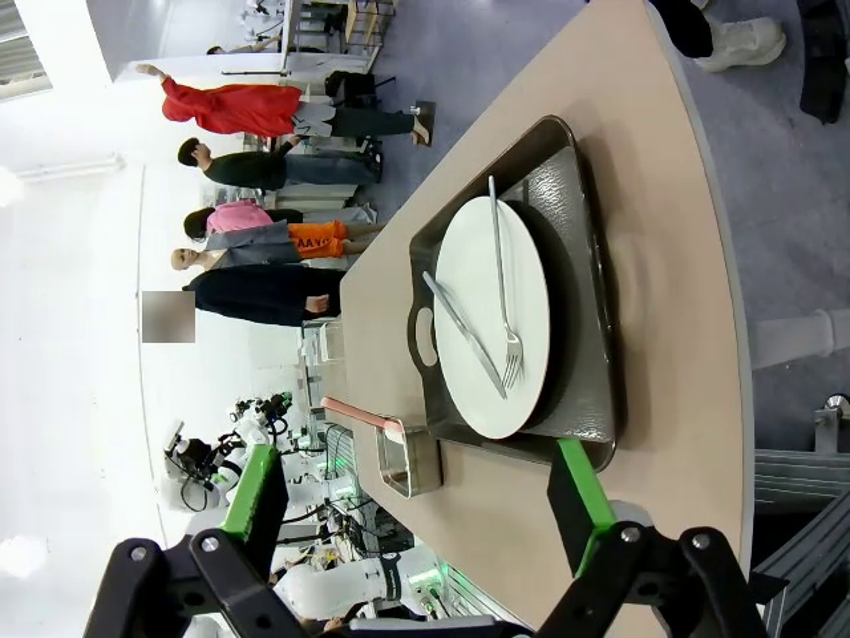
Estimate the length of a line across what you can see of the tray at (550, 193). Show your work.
Actual size ≈ 29.9 cm
Edge pixels: (496, 158), (524, 457)
Size in the image = sqrt((524 - 496)^2 + (457 - 158)^2) = 300 px
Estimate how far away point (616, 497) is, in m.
0.36
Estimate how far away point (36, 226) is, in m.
3.97
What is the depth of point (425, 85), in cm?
265.8
